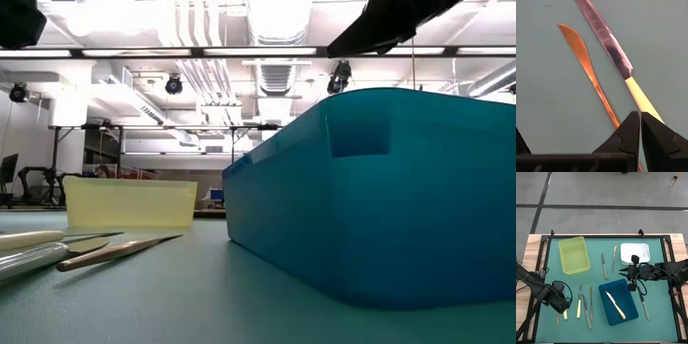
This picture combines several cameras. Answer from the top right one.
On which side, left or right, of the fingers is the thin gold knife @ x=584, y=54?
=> left
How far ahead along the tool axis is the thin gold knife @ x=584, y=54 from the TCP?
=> 4.1 inches
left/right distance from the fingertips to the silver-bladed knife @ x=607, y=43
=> left: 1.2 inches
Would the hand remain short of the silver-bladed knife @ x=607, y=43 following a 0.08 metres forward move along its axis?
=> yep
